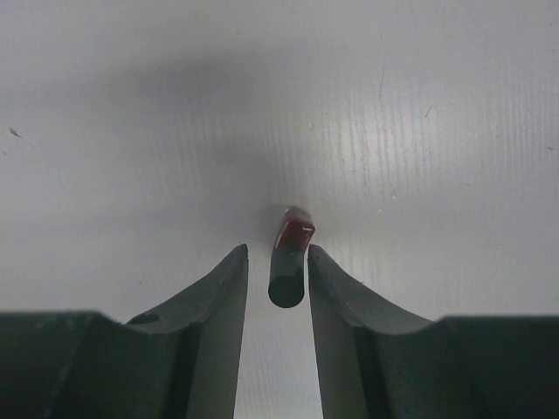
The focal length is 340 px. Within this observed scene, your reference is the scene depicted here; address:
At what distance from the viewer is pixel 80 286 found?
0.678 ft

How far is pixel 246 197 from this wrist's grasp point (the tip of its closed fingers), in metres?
0.052

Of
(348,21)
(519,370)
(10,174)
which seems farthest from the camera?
(10,174)

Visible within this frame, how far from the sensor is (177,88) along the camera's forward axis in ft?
0.586

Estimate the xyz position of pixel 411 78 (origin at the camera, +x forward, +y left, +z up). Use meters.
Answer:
(0.174, -0.068, 0.070)

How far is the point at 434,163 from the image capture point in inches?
7.25

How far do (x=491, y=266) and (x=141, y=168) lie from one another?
20.9 cm

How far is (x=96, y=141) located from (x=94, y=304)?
0.326ft

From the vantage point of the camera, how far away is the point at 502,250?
195mm

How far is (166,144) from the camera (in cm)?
18.5

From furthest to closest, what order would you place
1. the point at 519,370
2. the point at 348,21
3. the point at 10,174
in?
the point at 10,174, the point at 348,21, the point at 519,370

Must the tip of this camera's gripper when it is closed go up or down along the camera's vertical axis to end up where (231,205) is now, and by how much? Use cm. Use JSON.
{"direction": "up", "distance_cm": 2.2}

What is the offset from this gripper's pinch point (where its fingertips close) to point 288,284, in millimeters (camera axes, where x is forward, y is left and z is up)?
(-19, -4, -9)

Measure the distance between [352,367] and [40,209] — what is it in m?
0.206

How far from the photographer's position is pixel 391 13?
0.550ft

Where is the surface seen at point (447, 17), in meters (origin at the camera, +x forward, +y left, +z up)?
(0.168, -0.083, 0.098)

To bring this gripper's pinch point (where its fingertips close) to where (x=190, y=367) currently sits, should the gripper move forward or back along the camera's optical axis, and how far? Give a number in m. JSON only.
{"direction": "back", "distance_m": 0.092}

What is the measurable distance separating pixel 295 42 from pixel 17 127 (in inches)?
6.23

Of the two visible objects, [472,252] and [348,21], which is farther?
[472,252]

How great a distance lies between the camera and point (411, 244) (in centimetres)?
19.5

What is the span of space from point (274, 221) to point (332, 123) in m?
0.062

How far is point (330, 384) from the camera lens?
0.088m

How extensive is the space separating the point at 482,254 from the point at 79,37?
250 millimetres

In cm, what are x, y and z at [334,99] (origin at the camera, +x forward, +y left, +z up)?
(17.8, -2.8, 6.0)

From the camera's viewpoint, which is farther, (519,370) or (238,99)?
(238,99)

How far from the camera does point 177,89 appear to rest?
179mm
